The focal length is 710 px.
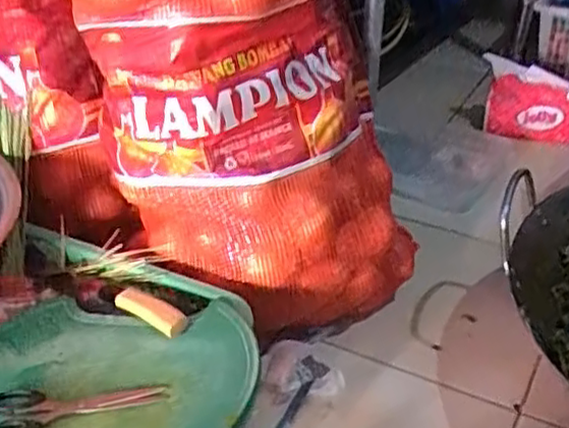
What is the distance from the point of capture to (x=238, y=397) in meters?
0.577

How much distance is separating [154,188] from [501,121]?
2.191 ft

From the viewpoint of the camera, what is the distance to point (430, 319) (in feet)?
2.859

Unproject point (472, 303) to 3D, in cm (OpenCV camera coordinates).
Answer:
(23.6, 11.1, 88.0)

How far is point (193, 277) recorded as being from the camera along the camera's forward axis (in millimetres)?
763

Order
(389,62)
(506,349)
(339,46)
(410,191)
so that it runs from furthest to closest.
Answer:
(389,62)
(410,191)
(506,349)
(339,46)

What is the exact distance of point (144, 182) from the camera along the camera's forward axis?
75.5 centimetres

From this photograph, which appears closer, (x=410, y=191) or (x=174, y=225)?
(x=174, y=225)

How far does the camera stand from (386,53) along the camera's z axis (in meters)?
1.429

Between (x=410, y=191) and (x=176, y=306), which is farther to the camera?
(x=410, y=191)

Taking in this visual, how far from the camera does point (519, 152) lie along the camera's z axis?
1185 millimetres

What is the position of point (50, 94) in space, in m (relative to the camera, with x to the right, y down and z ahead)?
(-0.243, -0.124, 0.746)

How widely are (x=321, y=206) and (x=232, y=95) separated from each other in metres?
0.156

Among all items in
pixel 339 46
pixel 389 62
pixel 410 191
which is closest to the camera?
pixel 339 46

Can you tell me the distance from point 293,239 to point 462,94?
676 mm

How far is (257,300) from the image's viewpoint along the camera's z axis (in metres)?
0.774

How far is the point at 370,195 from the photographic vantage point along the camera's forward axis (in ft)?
2.594

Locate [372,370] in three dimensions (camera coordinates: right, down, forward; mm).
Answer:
(101, 180, 811)

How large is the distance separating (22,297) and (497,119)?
0.804 m

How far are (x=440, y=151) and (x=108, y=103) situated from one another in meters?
0.623

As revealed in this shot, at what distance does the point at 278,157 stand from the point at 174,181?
11.2 cm

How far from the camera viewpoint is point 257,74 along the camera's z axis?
2.300 ft

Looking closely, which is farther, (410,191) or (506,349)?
(410,191)
